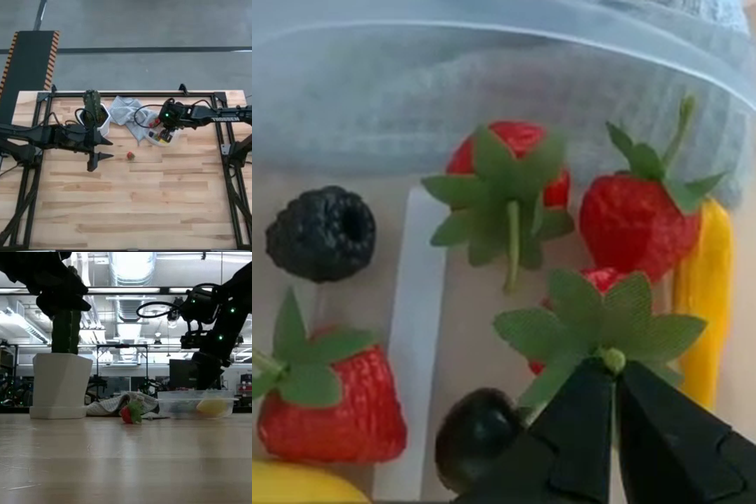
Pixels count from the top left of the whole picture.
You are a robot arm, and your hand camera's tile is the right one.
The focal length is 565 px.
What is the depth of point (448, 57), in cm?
15.3
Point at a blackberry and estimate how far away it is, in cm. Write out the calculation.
Location: (321, 233)
Endpoints: (265, 235), (375, 235)
Span in the image = 375 - 265 = 110 px
Actual span: about 2.6 cm
Distance from the camera = focal length * actual span / span in the image = 565 * 2.6 / 110 = 13.4 cm
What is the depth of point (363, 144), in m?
0.154
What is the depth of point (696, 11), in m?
0.142
